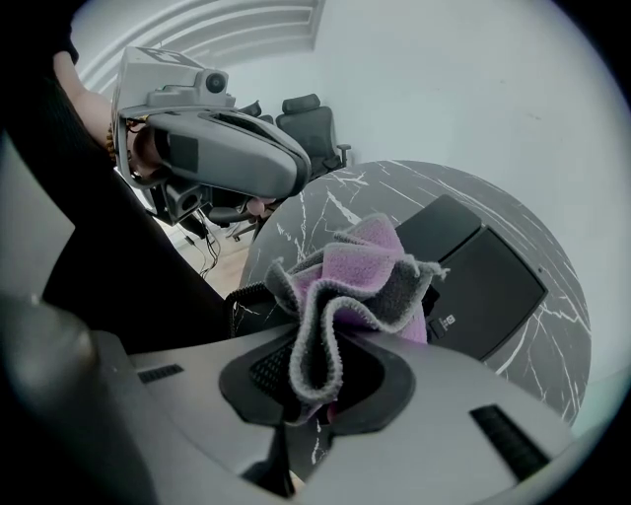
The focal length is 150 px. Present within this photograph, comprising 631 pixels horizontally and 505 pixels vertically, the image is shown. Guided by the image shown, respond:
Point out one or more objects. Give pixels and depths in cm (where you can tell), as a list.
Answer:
- desk phone (474,277)
- cloth (369,270): 9.9 cm

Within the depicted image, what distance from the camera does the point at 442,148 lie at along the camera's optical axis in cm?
46.3

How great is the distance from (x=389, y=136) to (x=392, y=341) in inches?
40.55

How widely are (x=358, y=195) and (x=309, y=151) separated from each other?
3.872 ft

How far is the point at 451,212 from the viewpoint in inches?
4.00

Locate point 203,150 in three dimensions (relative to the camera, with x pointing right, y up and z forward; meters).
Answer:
(-0.056, 0.049, 0.053)

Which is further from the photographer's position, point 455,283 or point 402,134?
point 402,134

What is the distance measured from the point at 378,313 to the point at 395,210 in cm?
23.7

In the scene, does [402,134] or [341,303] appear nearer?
[341,303]

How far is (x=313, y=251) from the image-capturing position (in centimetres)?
22.9

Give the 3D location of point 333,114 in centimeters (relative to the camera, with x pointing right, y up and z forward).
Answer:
(12.5, 122.1, 106.2)

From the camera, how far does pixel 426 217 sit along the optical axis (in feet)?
0.372

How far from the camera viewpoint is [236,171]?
62 mm

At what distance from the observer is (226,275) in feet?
3.990

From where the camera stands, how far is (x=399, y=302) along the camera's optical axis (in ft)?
0.303

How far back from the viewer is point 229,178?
0.064 meters

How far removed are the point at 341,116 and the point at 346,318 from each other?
4.871 ft
